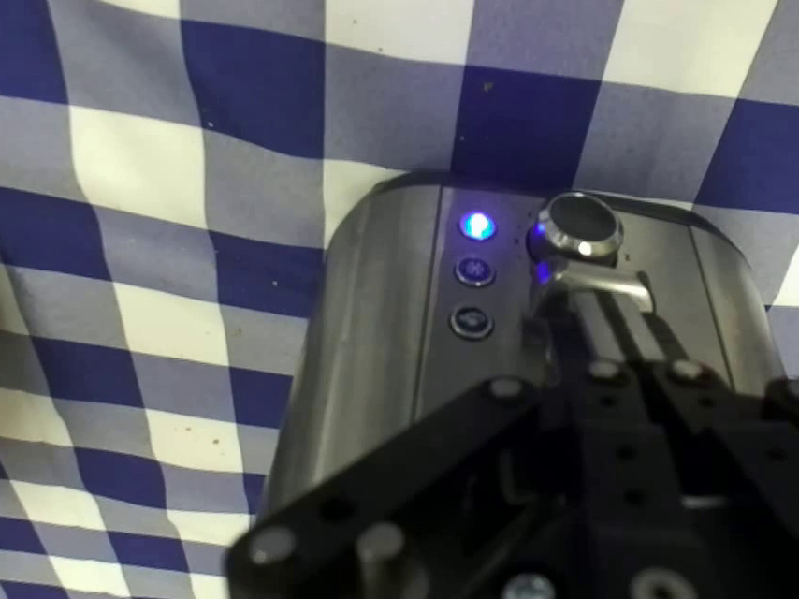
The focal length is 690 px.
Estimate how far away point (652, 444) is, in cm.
10.0
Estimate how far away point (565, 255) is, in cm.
18.9
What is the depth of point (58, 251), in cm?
27.3
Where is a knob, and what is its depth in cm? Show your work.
Pixel: (579, 227)
Edge pixels: (534, 224), (622, 229)
Apparent span = sqrt((622 - 534)^2 + (229 - 224)^2) = 88 px
Physical span ≈ 2.5 cm
Depth = focal length * physical span / apparent span = 690 * 2.5 / 88 = 19.6 cm
